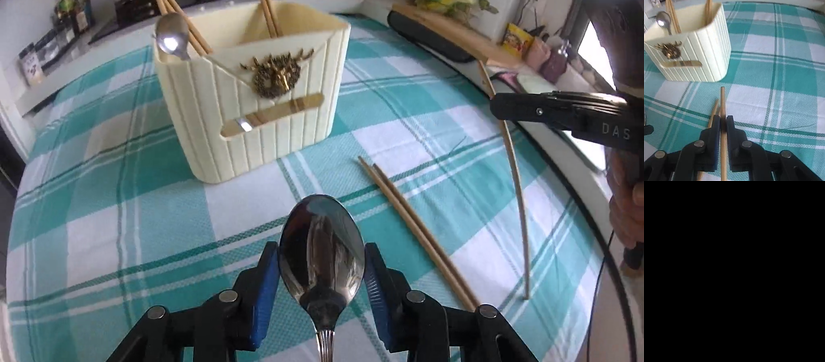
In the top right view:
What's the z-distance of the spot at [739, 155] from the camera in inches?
Around 2.8 in.

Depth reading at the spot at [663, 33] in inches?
Around 9.6 in.

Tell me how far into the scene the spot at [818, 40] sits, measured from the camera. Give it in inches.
Around 11.9 in.

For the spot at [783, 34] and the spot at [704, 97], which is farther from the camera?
The spot at [783, 34].

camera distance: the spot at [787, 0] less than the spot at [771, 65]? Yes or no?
No.

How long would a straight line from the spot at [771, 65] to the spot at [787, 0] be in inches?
Around 15.8 in.

